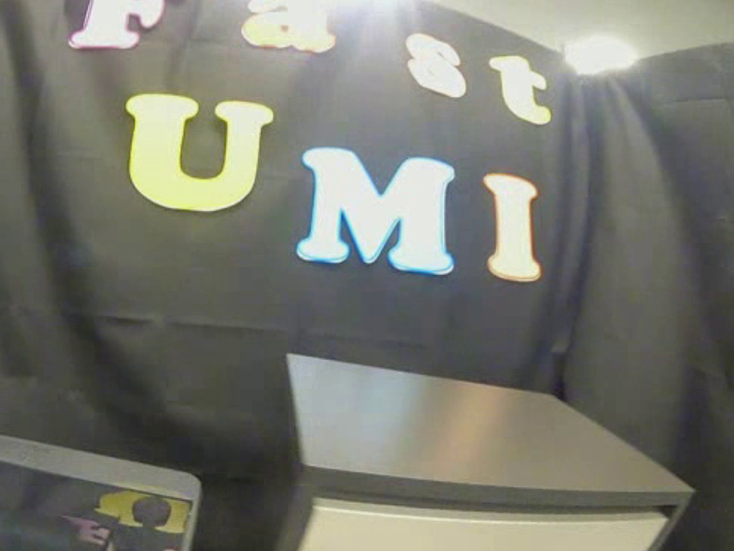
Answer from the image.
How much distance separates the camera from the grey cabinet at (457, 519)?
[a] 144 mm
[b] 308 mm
b
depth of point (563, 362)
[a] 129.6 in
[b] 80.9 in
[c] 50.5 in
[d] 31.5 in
c
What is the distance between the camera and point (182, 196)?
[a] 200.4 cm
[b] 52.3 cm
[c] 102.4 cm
c
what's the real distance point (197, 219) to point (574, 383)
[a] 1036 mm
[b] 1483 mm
a
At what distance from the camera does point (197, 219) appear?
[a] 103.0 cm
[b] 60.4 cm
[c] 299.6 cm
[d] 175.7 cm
a
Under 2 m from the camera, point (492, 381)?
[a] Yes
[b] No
a
